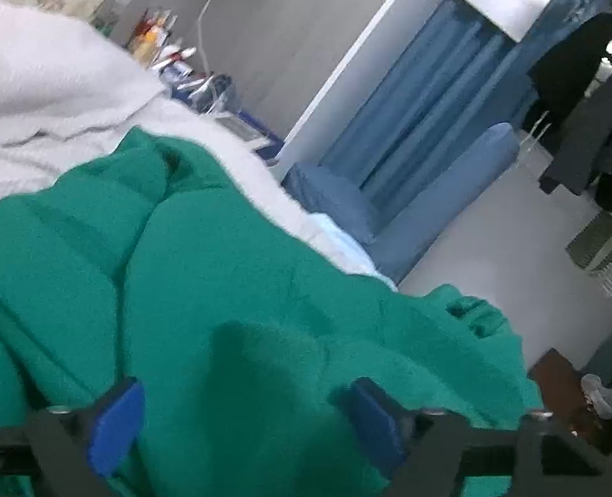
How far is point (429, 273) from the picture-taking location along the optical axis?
2216 millimetres

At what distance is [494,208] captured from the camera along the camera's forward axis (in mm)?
2048

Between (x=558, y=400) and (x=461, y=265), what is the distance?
31.02 inches

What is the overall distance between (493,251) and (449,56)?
35.76 inches

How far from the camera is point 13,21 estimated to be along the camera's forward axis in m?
0.35

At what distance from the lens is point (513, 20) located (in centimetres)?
170.9

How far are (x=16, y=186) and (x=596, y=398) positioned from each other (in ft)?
6.89

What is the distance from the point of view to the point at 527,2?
166.6cm

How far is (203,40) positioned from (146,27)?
0.25 metres

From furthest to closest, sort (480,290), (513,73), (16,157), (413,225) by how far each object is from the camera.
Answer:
(480,290)
(513,73)
(413,225)
(16,157)

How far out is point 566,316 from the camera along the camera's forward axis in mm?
2090

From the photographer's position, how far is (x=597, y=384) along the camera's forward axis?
1.71 metres

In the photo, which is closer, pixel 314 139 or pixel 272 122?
pixel 272 122

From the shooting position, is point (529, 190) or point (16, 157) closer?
point (16, 157)

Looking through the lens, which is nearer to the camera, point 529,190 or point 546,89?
point 546,89

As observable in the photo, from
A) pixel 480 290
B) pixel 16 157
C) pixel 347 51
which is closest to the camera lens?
pixel 16 157

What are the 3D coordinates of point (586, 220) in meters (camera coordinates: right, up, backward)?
(1.319, 0.144, -1.930)

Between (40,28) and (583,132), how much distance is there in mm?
1257

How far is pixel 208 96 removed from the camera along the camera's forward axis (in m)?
1.14

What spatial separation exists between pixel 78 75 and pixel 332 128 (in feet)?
4.51

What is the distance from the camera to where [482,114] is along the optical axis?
1866 millimetres

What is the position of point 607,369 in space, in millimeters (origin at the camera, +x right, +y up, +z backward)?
(1533, -572, -1962)

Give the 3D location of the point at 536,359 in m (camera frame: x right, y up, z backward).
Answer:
(1.214, -0.553, -2.199)
